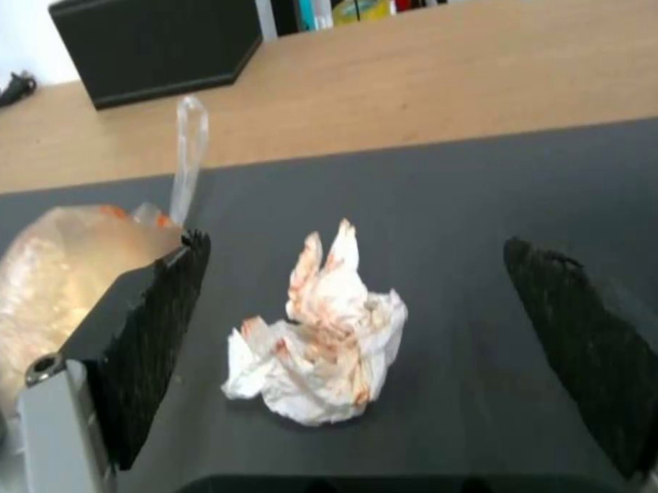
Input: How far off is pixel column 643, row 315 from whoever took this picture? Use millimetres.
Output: 78 millimetres
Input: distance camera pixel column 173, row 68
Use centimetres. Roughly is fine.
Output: 41 centimetres
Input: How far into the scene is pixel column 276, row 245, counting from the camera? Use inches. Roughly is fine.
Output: 8 inches
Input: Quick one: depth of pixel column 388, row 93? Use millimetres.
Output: 313 millimetres
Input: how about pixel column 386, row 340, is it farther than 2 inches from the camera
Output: yes
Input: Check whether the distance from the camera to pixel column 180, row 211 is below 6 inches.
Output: no
